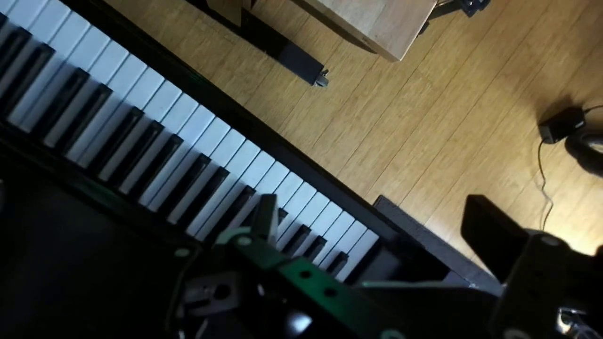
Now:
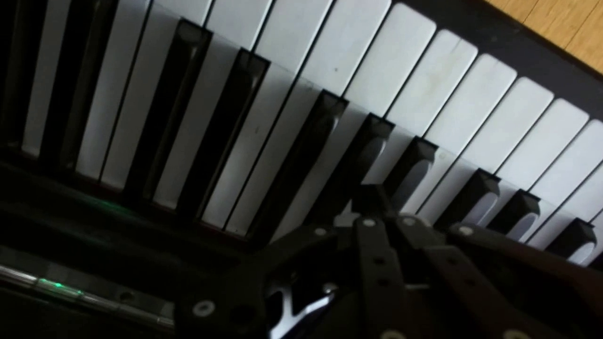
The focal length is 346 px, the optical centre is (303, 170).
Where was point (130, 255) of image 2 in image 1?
[160, 238]
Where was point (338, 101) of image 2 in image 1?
[252, 190]
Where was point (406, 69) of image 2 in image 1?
[278, 183]
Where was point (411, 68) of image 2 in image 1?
[280, 183]
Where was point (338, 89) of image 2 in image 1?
[253, 186]
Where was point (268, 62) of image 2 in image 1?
[229, 173]
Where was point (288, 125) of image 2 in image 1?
[232, 197]
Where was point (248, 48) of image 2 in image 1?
[222, 167]
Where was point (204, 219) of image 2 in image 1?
[188, 231]
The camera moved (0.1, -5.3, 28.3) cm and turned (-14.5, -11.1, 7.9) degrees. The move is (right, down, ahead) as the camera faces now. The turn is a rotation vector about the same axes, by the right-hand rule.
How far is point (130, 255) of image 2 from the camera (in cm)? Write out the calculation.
Match in image 1: (160, 238)
Lens distortion: small
With the camera's turn undone = (160, 238) rotated by (14.5, 11.1, -7.9) degrees = (240, 161)
Disparity in x = 240 − 130 = 110 px
Pixels from centre = 240 − 303 = -63 px
Depth = (focal length × move right − pixels from centre × move ahead) / disparity = (346 × 0.1 − (-63) × 28.3) / 110 = (34.6 − (-1782.9)) / 110 = 1817.5 / 110 = 16.5 cm
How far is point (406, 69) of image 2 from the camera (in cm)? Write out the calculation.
Match in image 1: (278, 183)
Lens distortion: small
With the camera's turn undone = (278, 183) rotated by (14.5, 11.1, -7.9) degrees = (342, 93)
Disparity in x = 342 − 406 = -64 px
Pixels from centre = 342 − 303 = 39 px
Depth = (focal length × move right − pixels from centre × move ahead) / disparity = (346 × 0.1 − 39 × 28.3) / (-64) = (34.6 − 1103.7) / (-64) = -1069.1 / (-64) = 16.7 cm
